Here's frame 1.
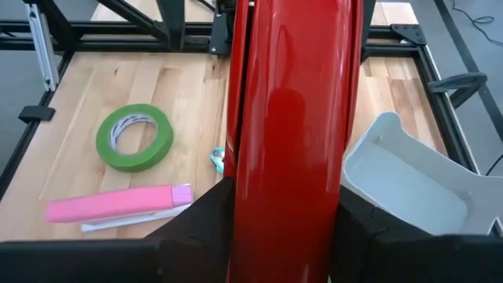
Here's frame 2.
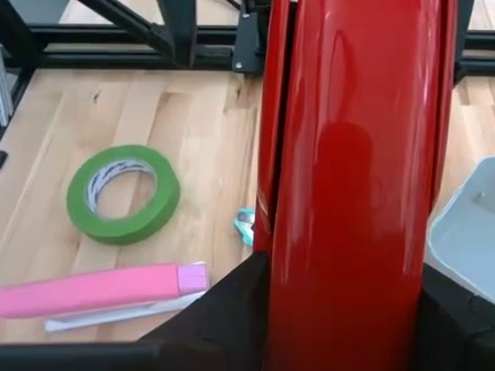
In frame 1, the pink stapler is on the left.
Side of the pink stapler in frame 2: left.
